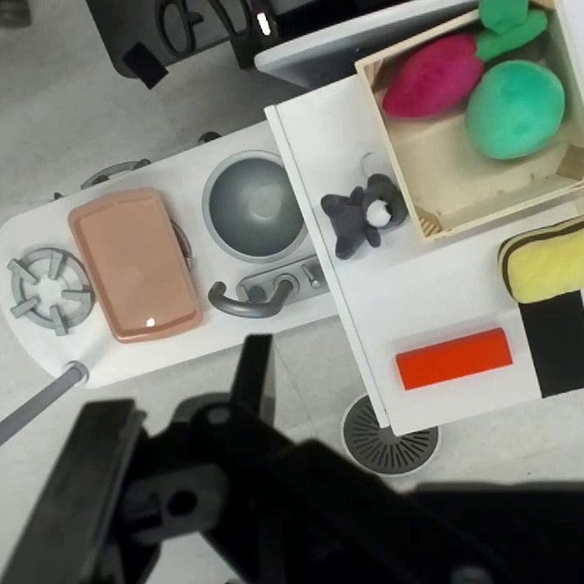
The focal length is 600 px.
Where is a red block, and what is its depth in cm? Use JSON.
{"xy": [454, 358], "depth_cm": 49.5}
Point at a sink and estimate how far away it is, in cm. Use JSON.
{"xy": [259, 206], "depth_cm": 87.7}
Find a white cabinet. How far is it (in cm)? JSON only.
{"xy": [397, 301], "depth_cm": 50.3}
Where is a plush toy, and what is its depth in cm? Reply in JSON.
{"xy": [567, 259], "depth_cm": 42.8}
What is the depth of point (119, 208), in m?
0.88
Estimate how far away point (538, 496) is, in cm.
9.4
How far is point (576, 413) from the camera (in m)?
1.43
